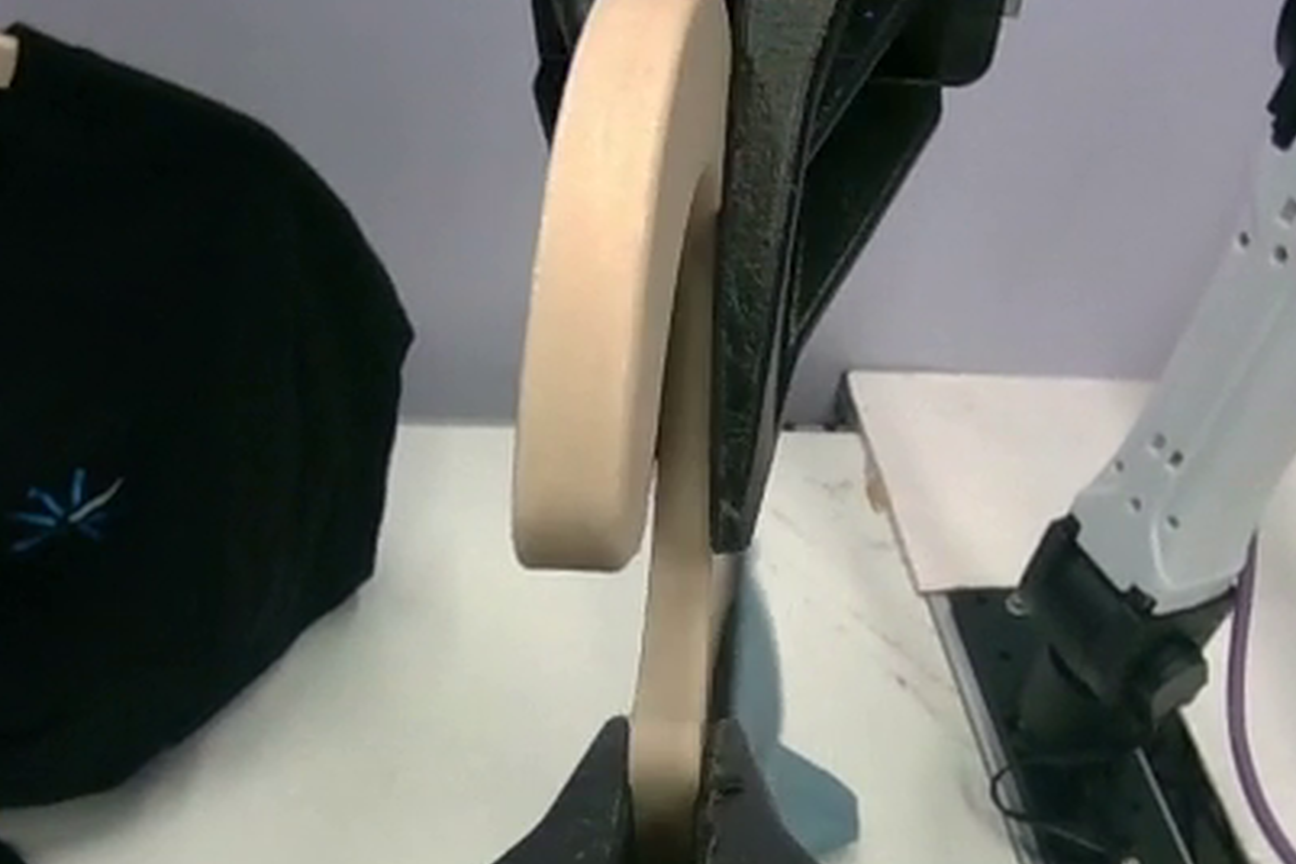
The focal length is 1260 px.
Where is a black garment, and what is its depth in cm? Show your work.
Pixel: (37, 443)
Edge pixels: (45, 40), (45, 801)
Size in the image = 801 - 40 = 761 px
Real size ~ 29.6 cm
Distance = focal length * real size / size in the image = 1260 * 29.6 / 761 = 49.0 cm
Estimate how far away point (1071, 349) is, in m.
0.864
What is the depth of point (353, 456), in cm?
56.9
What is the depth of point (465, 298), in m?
0.754
